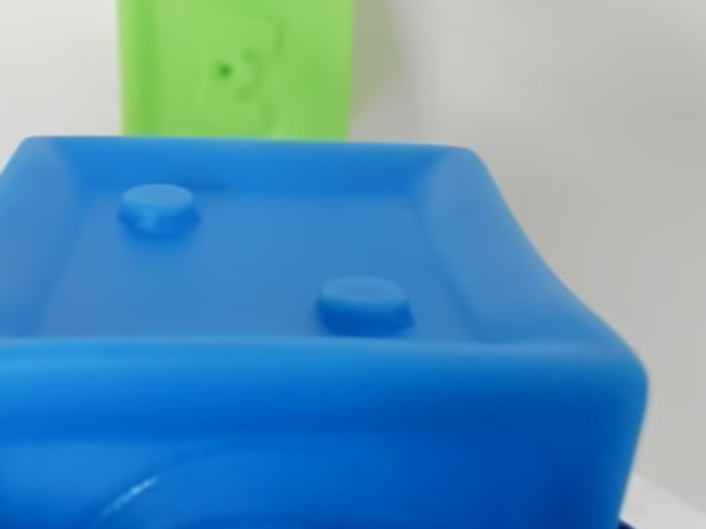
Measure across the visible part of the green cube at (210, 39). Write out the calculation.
Actual size ≈ 5.4 cm
Opposite edges: (121, 38), (351, 42)
Size in pixels = √((351 − 121)² + (42 − 38)²) = 230 px
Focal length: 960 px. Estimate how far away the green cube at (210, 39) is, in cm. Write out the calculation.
Depth = focal length × actual size / size in pixels = 960 × 5.4 / 230 = 22.5 cm
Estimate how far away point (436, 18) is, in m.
0.271
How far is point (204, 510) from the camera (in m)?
0.071
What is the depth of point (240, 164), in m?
0.104
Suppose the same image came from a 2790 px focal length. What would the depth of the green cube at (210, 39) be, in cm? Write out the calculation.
Depth = focal length × actual size / size in pixels = 2790 × 5.4 / 230 = 65.5 cm
